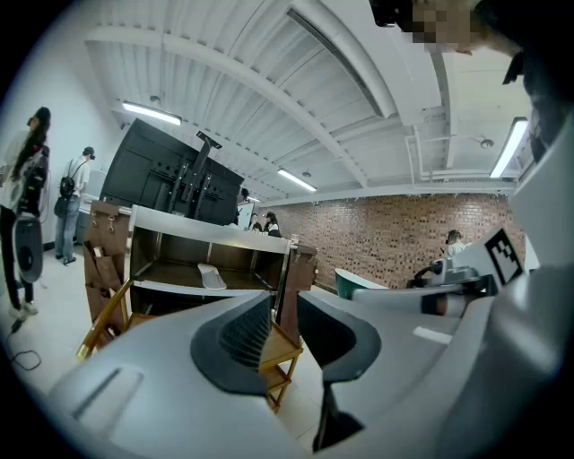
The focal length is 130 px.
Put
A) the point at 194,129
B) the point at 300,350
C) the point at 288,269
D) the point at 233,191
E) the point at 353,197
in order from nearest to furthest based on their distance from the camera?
the point at 300,350
the point at 288,269
the point at 233,191
the point at 194,129
the point at 353,197

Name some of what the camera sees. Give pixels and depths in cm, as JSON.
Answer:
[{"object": "slipper", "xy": [211, 277], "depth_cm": 60.0}]

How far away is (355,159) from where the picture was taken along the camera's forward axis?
221.7 cm

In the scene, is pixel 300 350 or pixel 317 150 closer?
pixel 300 350

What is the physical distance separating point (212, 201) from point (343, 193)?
10.343 feet

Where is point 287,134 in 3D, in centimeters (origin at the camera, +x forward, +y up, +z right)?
(192.6, 151.8, 0.4)

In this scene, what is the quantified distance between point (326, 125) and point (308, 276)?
1.986 meters

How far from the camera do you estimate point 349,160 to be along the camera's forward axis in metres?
2.204

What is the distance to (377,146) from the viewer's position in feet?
5.693

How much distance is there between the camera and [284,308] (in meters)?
0.734

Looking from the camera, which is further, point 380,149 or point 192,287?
point 380,149

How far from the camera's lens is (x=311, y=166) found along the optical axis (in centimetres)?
276.1

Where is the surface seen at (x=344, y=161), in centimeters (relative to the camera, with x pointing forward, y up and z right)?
(214.3, 117.0, 101.5)

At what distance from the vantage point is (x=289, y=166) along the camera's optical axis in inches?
114.53

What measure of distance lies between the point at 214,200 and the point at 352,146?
7.169 feet

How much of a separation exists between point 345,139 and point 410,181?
1.806 m

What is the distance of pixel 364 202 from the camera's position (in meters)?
2.951

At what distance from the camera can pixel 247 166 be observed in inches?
120.47
